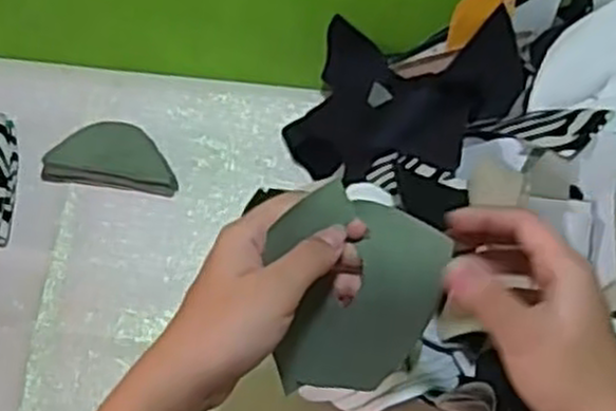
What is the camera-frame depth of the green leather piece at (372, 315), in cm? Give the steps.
Edges: (340, 180), (341, 391)
Real size across the line of sight: about 10.8 cm
Apparent size = sqrt((341 - 340)^2 + (391 - 180)^2) = 211 px
Focal length: about 810 px
Depth = focal length * real size / apparent size = 810 * 10.8 / 211 = 41.5 cm
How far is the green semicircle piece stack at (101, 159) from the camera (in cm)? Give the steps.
Edges: (41, 164), (178, 182)
Real size across the line of sight: about 12.2 cm
Apparent size = sqrt((178 - 41)^2 + (182 - 164)^2) = 138 px
Depth = focal length * real size / apparent size = 810 * 12.2 / 138 = 71.6 cm
